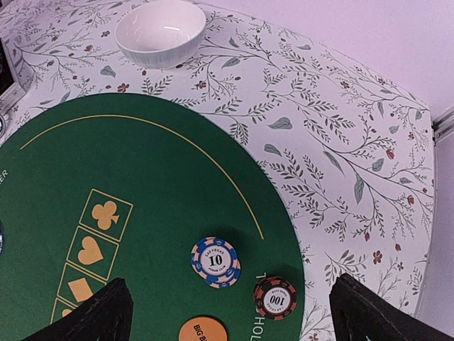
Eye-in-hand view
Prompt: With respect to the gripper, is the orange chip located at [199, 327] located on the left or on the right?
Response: left

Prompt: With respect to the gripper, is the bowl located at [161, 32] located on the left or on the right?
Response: left

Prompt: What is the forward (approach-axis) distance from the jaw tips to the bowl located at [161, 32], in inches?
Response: roughly 11.5 in

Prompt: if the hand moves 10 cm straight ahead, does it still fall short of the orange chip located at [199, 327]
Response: no

